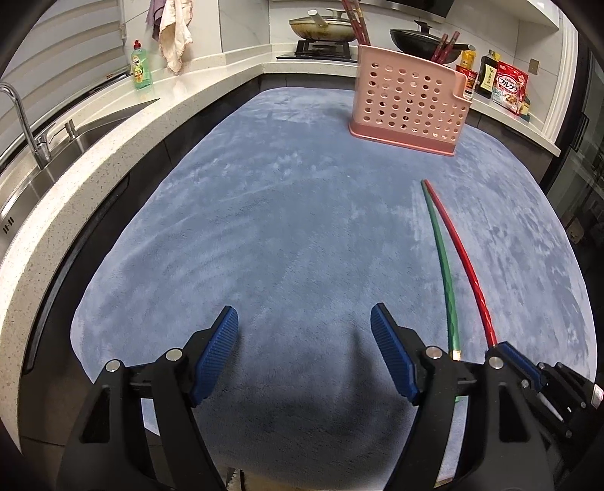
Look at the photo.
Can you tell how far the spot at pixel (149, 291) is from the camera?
6.3 in
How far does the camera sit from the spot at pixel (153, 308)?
5.9 in
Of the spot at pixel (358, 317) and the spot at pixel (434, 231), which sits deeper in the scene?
the spot at pixel (434, 231)
